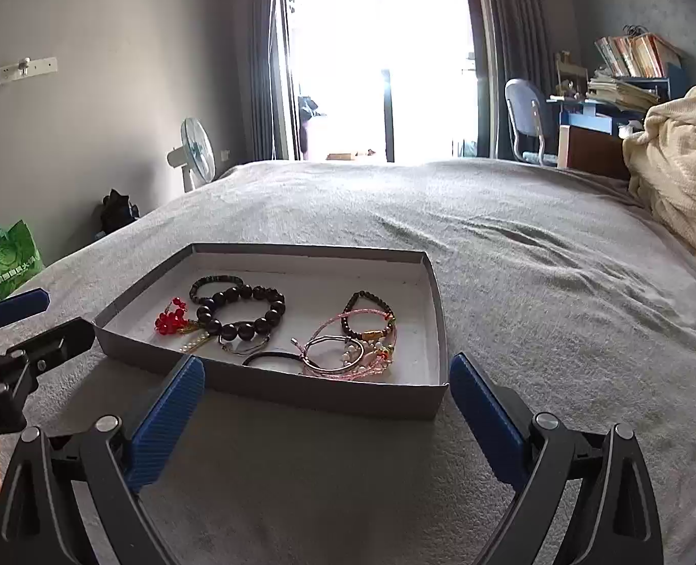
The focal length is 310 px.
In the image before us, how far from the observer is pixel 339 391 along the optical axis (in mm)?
182

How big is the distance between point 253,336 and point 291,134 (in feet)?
8.585

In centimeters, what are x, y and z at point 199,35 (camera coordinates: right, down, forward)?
(-105.1, -182.3, 157.6)

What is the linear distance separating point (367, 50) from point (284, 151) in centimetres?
120.3

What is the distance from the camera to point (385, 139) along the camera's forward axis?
246.9 centimetres

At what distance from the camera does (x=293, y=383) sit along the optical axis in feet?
0.604

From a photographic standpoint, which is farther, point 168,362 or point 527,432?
point 168,362

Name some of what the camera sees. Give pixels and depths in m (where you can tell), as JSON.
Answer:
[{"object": "green bag", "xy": [7, 257]}, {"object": "shallow grey box", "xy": [276, 394], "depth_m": 0.195}, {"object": "small dark bracelet", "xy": [215, 285]}, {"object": "black hair tie", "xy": [271, 360]}, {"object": "large dark bead bracelet", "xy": [246, 309]}]

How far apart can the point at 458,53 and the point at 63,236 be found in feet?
9.721

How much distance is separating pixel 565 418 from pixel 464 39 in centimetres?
279.0

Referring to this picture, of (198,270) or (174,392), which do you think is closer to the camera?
(174,392)

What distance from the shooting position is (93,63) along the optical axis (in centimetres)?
89.5

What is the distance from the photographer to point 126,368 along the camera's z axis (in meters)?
0.215

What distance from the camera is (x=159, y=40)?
1254 millimetres

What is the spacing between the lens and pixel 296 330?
10.84 inches

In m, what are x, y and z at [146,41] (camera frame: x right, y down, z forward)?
(-1.178, -1.455, 1.158)

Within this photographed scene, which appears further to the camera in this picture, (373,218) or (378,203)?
(378,203)

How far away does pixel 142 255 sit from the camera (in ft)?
1.392
